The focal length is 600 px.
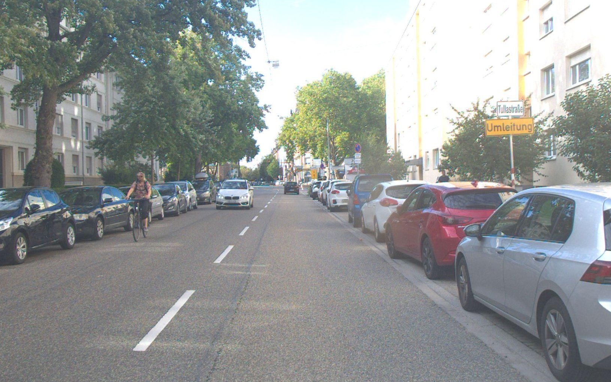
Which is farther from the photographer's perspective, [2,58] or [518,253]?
[2,58]

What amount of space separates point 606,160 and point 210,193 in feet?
94.0

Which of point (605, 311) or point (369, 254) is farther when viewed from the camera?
point (369, 254)

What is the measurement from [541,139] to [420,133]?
26.8 m

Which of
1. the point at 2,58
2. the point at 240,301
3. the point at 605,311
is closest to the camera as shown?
the point at 605,311

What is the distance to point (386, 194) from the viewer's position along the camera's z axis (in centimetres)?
1500

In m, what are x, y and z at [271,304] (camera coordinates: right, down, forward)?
(-0.43, 1.37, 7.68)

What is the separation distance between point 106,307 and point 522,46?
2961cm

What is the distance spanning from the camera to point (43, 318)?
6878 millimetres

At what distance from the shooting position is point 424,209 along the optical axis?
10.4m

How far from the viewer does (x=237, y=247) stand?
14.2 m

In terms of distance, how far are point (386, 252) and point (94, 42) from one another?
62.3 ft

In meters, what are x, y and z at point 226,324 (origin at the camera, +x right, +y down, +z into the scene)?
(-0.88, 1.40, 6.70)

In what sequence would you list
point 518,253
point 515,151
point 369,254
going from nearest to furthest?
point 518,253
point 369,254
point 515,151

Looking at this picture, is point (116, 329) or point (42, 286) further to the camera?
point (42, 286)

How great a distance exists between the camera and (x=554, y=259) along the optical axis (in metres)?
4.83

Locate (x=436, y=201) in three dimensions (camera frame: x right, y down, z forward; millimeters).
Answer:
(2001, 159, 9200)

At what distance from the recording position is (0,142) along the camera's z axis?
3877 cm

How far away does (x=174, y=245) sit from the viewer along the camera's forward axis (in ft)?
47.4

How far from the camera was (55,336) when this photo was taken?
6.08 metres

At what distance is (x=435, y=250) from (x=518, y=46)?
2598cm

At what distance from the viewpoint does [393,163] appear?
177 feet

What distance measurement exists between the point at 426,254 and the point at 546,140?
842 inches
